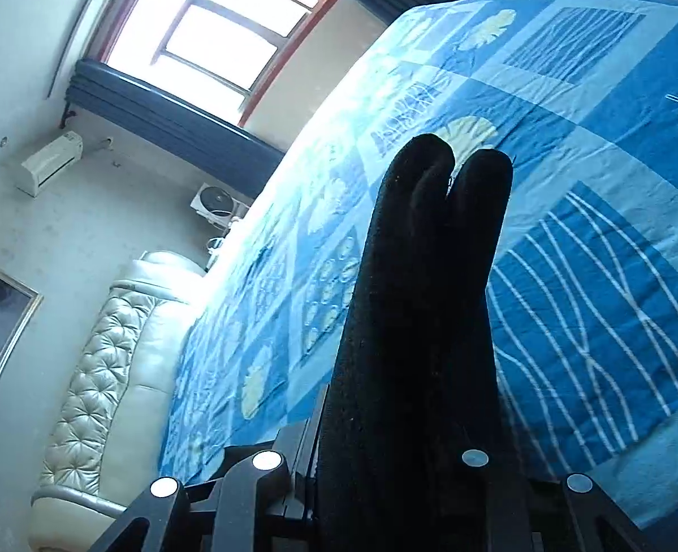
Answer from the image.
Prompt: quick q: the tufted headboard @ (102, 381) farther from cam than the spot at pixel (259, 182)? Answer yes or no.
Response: No.

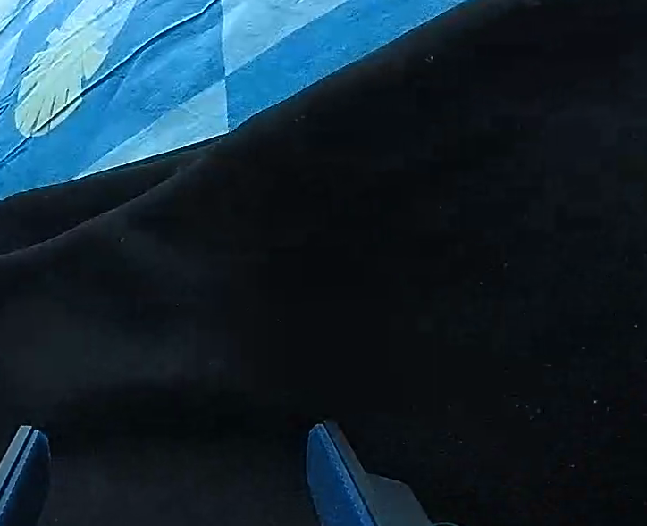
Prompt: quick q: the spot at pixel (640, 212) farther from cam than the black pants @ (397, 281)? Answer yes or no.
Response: No.

